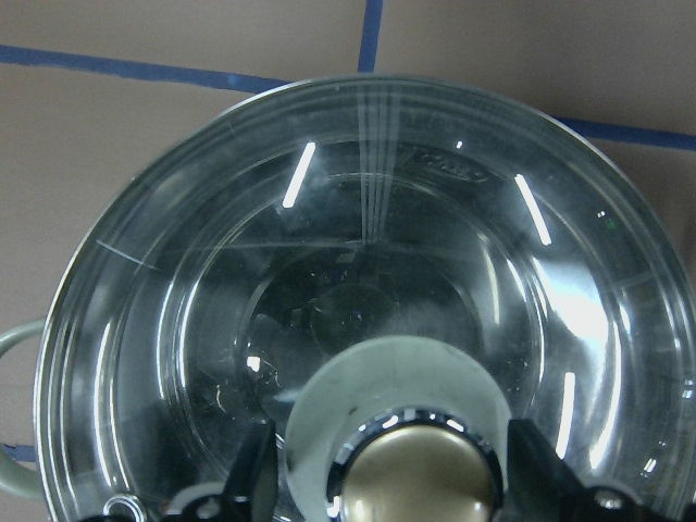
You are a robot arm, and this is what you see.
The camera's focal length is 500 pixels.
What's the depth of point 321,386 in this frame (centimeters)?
approx. 15 centimeters

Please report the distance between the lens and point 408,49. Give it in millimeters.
approx. 301 millimeters

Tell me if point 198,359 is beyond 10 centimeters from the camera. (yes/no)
yes

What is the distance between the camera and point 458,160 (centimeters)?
approx. 20 centimeters

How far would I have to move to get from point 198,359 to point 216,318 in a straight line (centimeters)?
approx. 2 centimeters

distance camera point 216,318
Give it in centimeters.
approx. 24 centimeters

